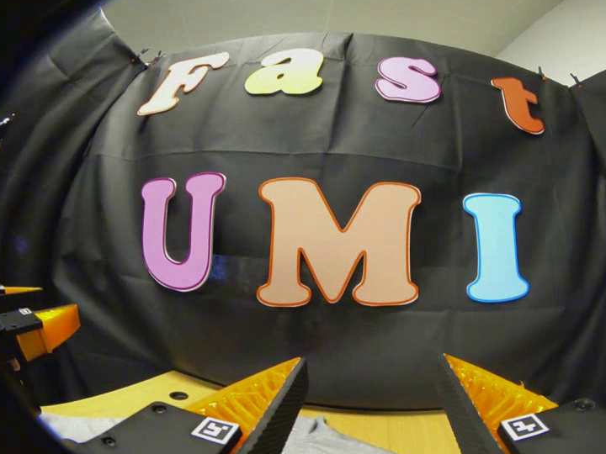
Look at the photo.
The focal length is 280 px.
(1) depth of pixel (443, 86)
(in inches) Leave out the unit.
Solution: 28.2
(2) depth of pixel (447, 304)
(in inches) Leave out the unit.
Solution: 21.2
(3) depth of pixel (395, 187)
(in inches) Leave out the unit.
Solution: 24.9
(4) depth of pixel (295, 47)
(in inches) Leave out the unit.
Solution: 28.7
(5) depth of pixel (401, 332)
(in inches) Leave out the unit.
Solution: 21.6
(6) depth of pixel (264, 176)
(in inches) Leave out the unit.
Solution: 26.3
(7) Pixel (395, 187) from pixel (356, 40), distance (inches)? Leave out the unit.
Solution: 27.1
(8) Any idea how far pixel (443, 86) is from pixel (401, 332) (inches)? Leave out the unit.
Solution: 34.8
